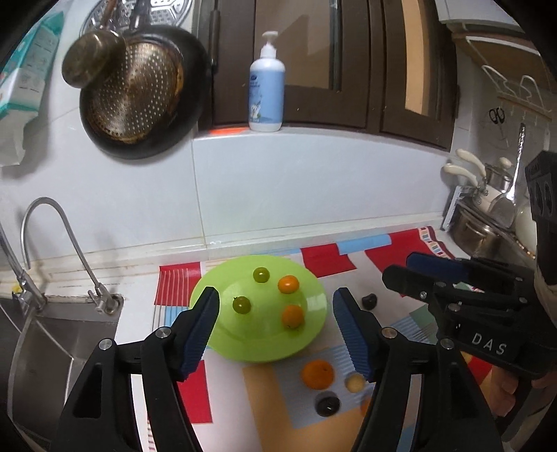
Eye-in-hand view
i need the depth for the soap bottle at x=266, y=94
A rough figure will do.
29 centimeters
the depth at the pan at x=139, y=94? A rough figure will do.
20 centimeters
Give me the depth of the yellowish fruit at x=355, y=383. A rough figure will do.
21 centimeters
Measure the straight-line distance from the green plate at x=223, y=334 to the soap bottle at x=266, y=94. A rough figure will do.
38 centimeters
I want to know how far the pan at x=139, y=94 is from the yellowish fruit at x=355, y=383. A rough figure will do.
47 centimeters
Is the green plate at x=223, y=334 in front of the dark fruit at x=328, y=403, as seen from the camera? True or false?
False
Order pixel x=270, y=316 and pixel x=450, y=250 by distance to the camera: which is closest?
Pixel x=270, y=316
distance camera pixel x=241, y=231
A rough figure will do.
42 centimeters
